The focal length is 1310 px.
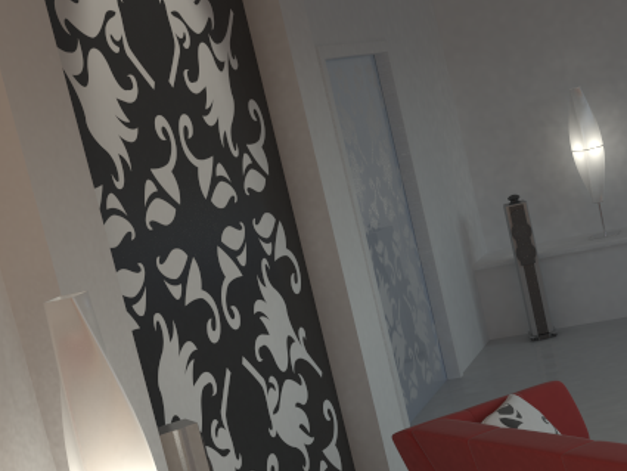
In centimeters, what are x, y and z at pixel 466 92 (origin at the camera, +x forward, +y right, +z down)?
(1118, 131, -122)

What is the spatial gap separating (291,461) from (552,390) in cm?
139

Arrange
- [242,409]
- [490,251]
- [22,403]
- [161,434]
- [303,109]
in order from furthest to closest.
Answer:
[490,251]
[303,109]
[242,409]
[161,434]
[22,403]

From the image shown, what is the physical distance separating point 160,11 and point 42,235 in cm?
194

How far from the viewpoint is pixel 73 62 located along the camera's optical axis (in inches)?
211

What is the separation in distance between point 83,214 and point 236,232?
5.77 ft

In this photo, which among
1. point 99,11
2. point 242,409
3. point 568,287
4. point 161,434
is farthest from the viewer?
point 568,287

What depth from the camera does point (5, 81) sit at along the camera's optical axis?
14.8 ft

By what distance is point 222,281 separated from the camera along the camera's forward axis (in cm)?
624

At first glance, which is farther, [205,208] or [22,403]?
[205,208]

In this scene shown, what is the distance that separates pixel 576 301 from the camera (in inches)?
416

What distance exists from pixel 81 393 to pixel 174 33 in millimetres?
2511

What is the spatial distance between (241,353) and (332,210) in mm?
1278

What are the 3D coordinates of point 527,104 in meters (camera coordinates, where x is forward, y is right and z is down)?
(11.02, 1.81, -1.12)

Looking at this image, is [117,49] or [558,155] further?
[558,155]

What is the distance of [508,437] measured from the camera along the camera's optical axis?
5207 mm

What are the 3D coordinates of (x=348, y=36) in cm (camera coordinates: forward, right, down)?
(877, 24, -132)

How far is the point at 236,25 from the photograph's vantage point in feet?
23.0

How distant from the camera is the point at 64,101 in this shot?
4830mm

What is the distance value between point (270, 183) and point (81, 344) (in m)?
2.90

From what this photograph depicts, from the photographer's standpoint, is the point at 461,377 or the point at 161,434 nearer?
the point at 161,434

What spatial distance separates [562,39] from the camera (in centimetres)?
1084

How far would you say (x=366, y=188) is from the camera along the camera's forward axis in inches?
347
